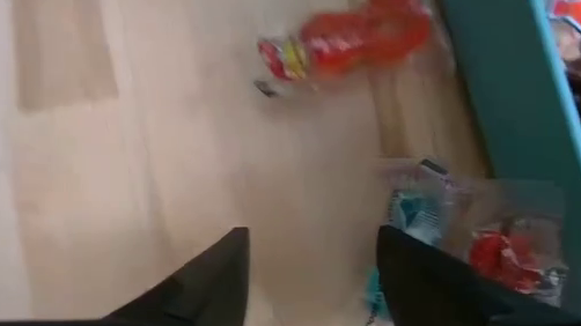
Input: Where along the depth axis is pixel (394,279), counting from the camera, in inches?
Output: About 3.6 inches.
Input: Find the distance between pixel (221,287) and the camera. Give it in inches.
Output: The depth is 2.8 inches.
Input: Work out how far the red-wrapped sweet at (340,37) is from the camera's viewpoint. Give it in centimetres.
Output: Close to 12.7 centimetres.
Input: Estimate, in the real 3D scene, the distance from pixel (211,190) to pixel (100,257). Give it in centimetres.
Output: Best guess: 4.1 centimetres.
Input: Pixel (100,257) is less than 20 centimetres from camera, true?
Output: yep
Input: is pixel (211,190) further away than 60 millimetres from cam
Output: yep
